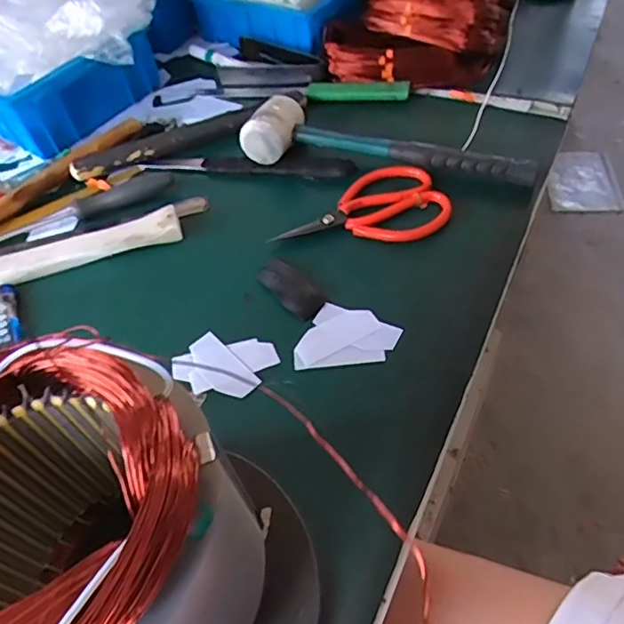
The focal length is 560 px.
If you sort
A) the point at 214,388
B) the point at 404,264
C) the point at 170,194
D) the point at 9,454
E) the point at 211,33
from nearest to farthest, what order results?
the point at 9,454 → the point at 214,388 → the point at 404,264 → the point at 170,194 → the point at 211,33

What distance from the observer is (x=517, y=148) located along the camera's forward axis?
23.68 inches

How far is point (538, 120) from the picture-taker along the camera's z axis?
1.914ft

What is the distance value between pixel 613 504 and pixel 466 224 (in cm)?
83.6

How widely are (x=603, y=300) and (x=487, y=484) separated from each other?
1.657 feet

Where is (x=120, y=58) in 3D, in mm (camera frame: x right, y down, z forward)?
(-207, -274, 608)

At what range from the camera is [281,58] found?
670mm

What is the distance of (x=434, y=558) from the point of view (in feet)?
1.724

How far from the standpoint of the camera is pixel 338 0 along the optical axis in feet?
2.314

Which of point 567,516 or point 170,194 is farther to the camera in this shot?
point 567,516

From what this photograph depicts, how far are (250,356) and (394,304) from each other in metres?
0.127

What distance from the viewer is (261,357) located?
0.443m

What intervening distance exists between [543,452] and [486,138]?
781 millimetres

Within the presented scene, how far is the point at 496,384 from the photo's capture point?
121.4cm

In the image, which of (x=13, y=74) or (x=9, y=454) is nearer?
(x=9, y=454)

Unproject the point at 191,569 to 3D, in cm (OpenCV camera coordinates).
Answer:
(-4.8, 10.3, 22.5)

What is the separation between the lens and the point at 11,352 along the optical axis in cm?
25.6

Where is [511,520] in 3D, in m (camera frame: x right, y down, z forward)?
(0.371, 0.387, 1.045)

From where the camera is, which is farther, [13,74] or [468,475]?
[468,475]

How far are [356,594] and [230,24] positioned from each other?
2.162ft

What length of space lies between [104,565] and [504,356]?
119.5 cm

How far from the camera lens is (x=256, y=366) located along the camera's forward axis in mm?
438

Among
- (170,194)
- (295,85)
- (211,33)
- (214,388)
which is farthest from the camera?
(211,33)
